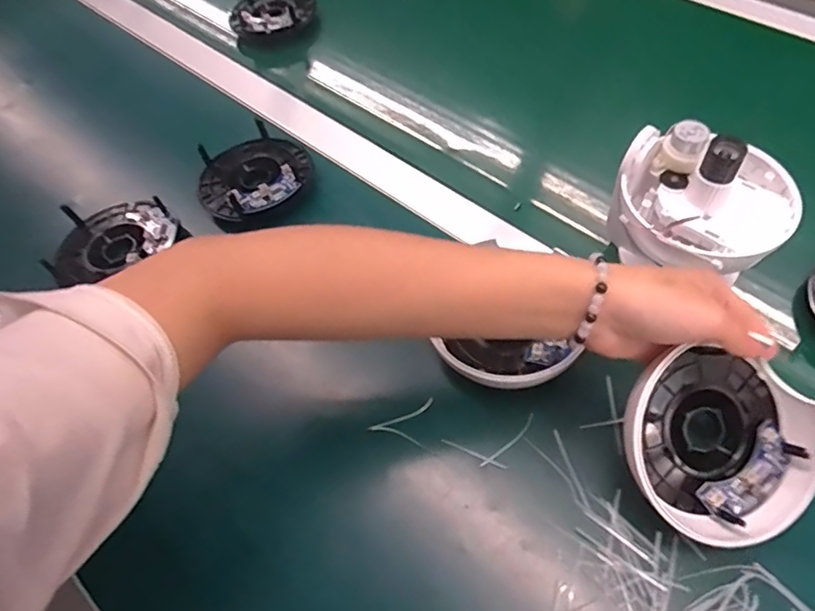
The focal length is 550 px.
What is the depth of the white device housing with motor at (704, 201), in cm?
37.9
